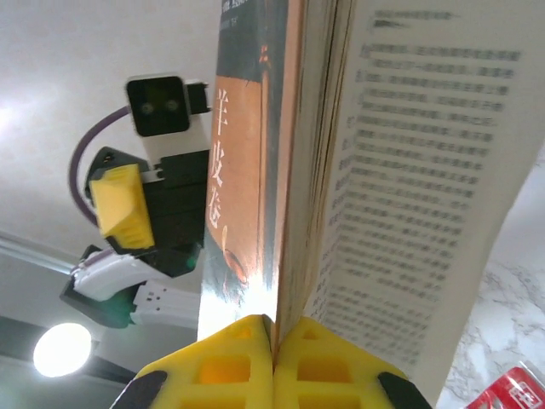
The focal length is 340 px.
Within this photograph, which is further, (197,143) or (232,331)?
(197,143)

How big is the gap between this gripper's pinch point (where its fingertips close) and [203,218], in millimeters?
174

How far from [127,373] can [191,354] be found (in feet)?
6.703

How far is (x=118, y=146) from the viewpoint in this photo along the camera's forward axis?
2.365ft

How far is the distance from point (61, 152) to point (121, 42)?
281mm

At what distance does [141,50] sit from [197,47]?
0.355 ft

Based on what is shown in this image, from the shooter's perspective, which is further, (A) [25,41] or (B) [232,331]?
(A) [25,41]

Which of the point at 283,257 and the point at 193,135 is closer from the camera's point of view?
the point at 283,257

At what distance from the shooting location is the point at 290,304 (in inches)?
3.07

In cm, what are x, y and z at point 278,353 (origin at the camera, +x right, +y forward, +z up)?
(0.1, 7.0, -3.1)

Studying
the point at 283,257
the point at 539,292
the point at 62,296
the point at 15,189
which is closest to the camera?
the point at 283,257

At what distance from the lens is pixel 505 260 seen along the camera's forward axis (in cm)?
37.9

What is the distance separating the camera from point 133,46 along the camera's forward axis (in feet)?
2.082

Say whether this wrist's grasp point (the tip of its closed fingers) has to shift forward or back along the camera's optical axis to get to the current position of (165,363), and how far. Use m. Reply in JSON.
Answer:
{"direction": "back", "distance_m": 0.027}

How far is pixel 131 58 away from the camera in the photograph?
64.5cm

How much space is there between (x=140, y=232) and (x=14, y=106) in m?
0.698

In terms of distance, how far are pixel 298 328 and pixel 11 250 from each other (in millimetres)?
1014

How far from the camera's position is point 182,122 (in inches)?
9.87

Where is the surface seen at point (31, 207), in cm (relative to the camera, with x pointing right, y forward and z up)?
(-57.9, 79.9, 0.0)

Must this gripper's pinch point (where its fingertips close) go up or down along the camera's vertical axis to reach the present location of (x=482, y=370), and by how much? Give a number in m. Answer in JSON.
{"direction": "down", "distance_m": 0.137}

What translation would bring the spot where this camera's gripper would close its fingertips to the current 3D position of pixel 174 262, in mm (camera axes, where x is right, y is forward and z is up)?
(-103, 258, -21)

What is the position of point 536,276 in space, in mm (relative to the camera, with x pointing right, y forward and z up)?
(273, 344, -72)

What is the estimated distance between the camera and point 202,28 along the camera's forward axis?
627 mm

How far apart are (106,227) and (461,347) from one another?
396mm

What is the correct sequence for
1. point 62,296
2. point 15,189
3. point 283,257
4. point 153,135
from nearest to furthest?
1. point 283,257
2. point 153,135
3. point 62,296
4. point 15,189

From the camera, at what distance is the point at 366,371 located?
0.208ft

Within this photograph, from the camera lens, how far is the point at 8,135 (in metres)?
0.710
